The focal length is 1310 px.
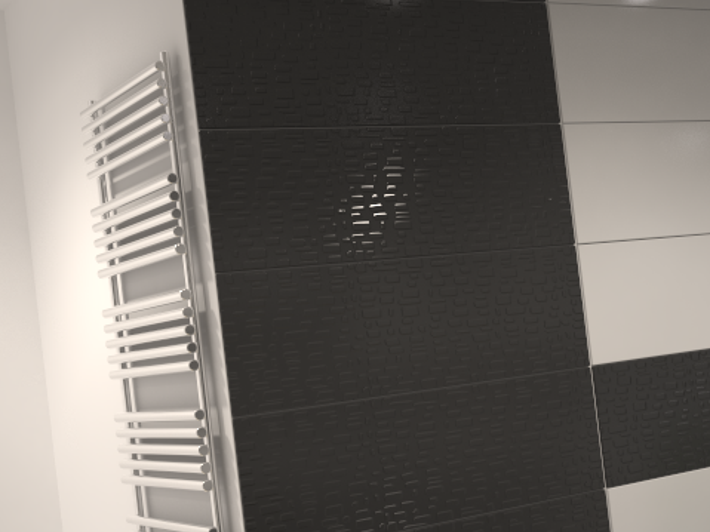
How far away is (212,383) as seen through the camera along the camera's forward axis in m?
2.59

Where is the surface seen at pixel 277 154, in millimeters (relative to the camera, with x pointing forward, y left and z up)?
(2636, 153, 221)

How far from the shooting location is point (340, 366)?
104 inches

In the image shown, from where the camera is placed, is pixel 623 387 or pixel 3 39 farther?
pixel 3 39

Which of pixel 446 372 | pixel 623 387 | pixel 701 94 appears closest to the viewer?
pixel 446 372

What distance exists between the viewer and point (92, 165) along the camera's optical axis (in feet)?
10.2

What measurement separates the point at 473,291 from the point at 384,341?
253mm

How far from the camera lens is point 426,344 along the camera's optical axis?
276 centimetres

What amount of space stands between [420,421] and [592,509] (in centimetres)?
50

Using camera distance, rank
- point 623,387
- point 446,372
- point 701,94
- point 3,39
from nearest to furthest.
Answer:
1. point 446,372
2. point 623,387
3. point 701,94
4. point 3,39

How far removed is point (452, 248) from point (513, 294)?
18cm

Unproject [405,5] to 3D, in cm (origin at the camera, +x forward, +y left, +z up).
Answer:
(282, -11, 56)

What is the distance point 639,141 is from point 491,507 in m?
0.96

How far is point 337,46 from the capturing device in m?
2.73

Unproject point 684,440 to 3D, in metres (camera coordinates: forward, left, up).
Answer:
(3.08, -0.78, -0.42)

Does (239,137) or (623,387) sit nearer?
(239,137)

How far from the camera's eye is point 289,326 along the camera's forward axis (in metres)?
2.61

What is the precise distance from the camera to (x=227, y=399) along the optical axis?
8.32 feet

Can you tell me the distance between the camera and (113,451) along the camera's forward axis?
10.3ft

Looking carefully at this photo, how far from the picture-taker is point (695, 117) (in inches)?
126

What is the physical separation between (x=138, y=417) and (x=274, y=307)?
45cm

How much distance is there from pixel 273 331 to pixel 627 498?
0.97 meters
